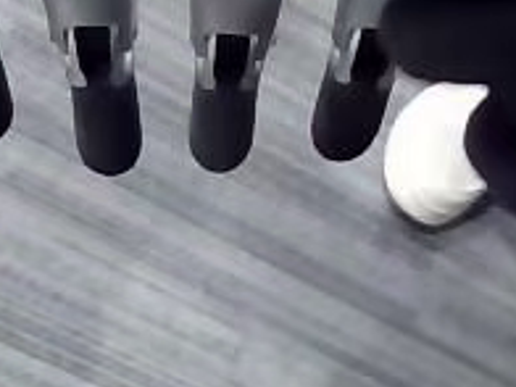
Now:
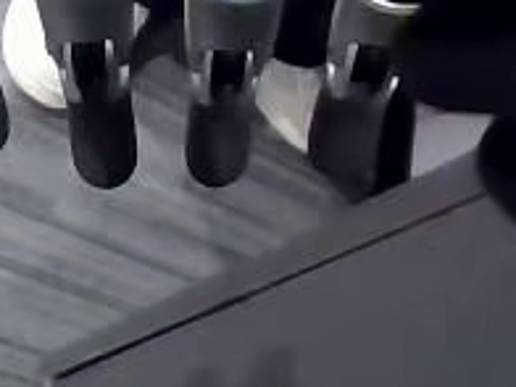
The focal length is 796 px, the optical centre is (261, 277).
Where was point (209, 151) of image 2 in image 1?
moved
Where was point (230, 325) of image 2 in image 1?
out of view
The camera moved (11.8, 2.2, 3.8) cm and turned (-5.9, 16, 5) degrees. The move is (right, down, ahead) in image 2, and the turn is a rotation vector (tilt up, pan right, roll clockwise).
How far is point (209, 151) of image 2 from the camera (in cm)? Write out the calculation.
In image 1: it moved, so can't triangulate
Depth ≈ 14.9 cm
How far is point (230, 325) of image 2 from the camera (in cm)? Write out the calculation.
In image 1: out of view, so can't triangulate
Depth ≈ 28.7 cm
